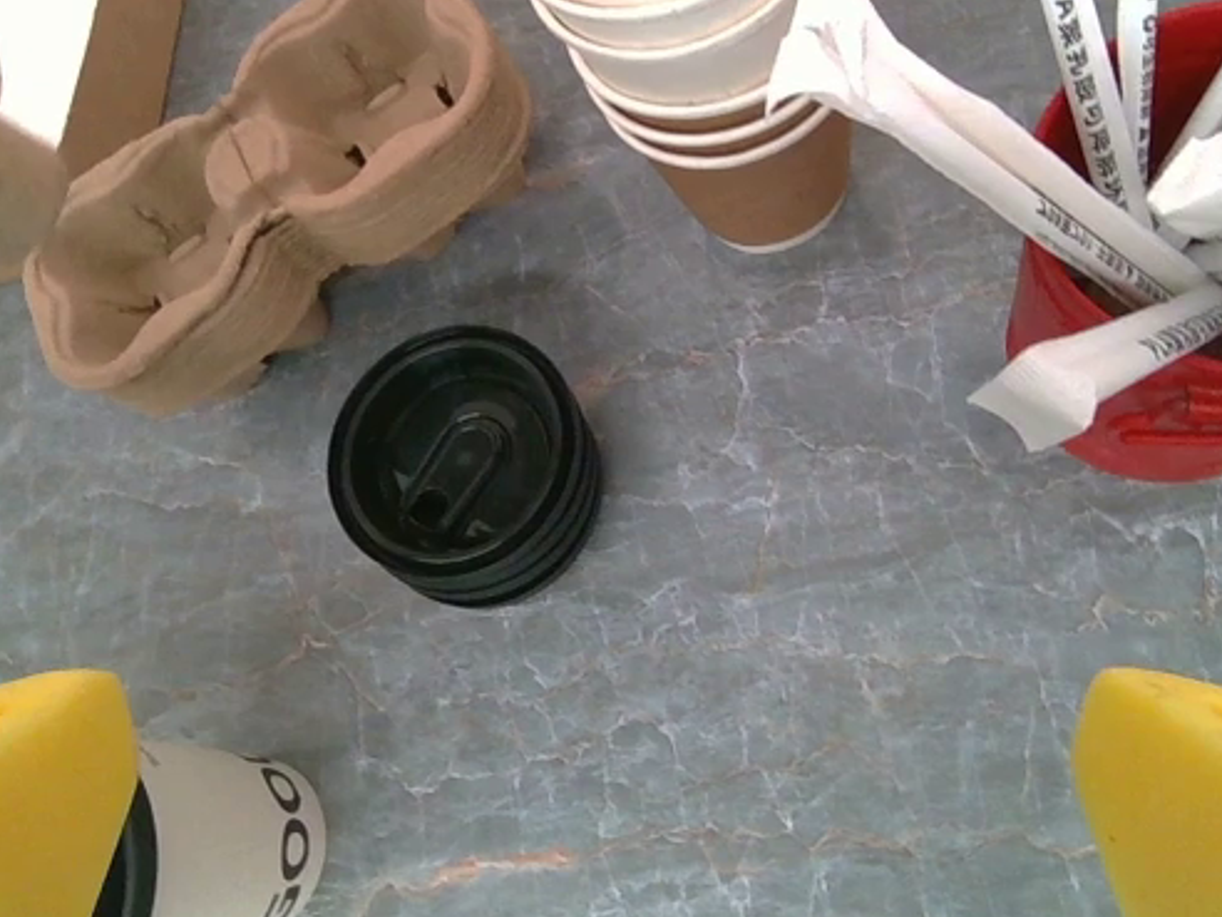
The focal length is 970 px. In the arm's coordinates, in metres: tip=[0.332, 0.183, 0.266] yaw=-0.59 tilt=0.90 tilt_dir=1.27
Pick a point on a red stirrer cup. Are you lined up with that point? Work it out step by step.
Red stirrer cup: pixel (1190, 421)
Going straight down, the gripper lands at: (865, 741)
Gap right in the image ≈ 0.094 m
Gap up in the image ≈ 0.071 m
Image right, in the arm's axes = (cos(yaw), sin(yaw)) = (cos(-0.59), sin(-0.59)) = (0.831, -0.556)
Image up, in the arm's axes = (-sin(yaw), cos(yaw)) = (0.556, 0.831)
Move = gap right × image right + gap up × image up = 0.094 × (0.831, -0.556) + 0.071 × (0.556, 0.831) = (0.118, 0.007) m
New position = tip + move = (0.332, 0.183) + (0.118, 0.007) = (0.450, 0.190) m
Length of the move = √(0.118² + 0.007²) = 0.118 m
Lined up (within 0.02 m)? 0.118 ≥ 0.02, so no
